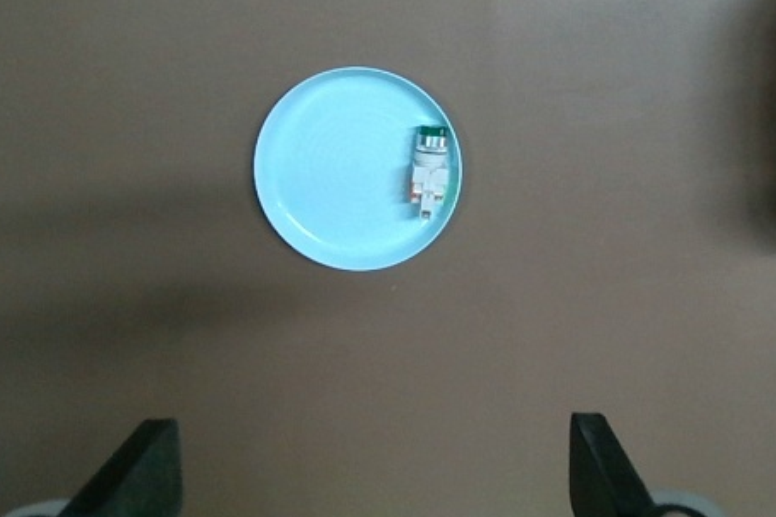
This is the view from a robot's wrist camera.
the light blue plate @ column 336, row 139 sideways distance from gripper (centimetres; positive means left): +6.4
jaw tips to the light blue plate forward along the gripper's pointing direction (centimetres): 43.4
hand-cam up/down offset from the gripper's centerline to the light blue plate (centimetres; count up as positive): +6.2
